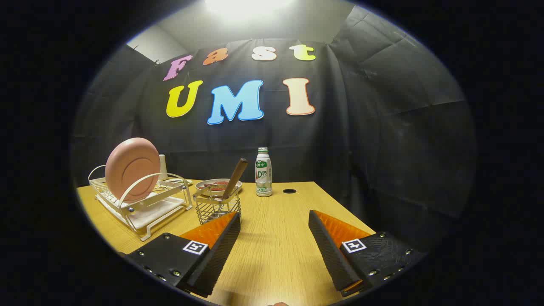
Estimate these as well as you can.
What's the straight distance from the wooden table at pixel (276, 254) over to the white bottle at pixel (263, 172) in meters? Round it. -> 0.34 m
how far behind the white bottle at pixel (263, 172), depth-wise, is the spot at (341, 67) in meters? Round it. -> 0.15 m
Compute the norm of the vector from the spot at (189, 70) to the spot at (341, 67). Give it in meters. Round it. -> 1.09 m
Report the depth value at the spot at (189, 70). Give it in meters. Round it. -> 0.70 m
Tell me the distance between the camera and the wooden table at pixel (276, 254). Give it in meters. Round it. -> 0.15 m
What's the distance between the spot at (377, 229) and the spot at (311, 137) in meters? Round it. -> 0.62 m
